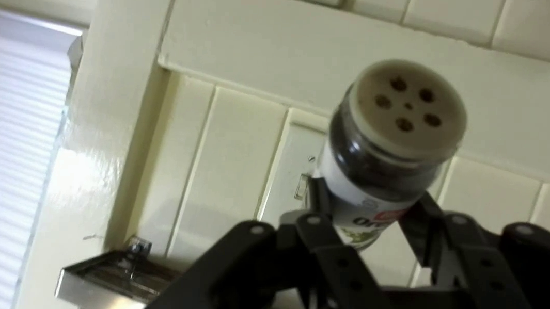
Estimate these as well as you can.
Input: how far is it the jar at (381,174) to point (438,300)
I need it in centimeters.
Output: about 5 centimeters
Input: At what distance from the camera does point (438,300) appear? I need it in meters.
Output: about 0.09 meters
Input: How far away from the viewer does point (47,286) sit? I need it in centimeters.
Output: about 41 centimeters
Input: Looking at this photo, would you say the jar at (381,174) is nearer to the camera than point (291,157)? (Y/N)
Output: Y
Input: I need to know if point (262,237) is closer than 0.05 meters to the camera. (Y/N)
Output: N
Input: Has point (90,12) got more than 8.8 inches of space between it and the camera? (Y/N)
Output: Y
